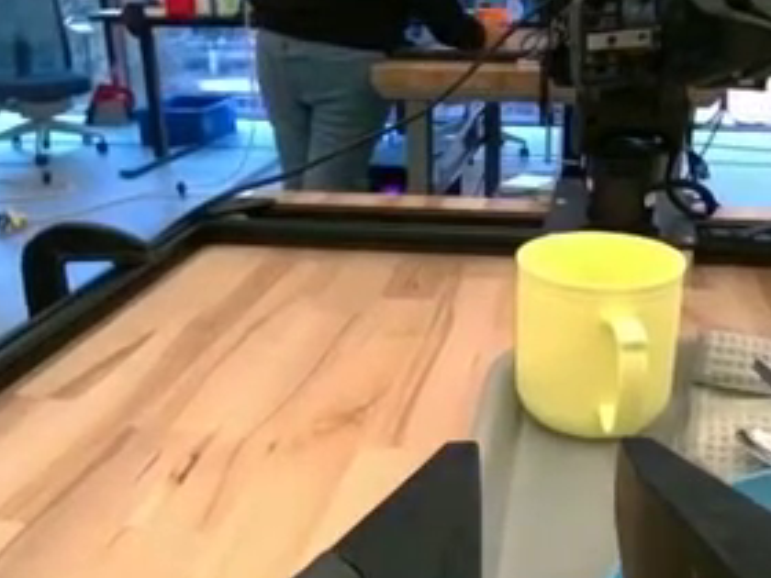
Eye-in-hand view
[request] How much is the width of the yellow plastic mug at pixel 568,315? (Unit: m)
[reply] 0.080 metres
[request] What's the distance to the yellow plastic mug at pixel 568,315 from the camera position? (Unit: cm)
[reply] 42.7 centimetres
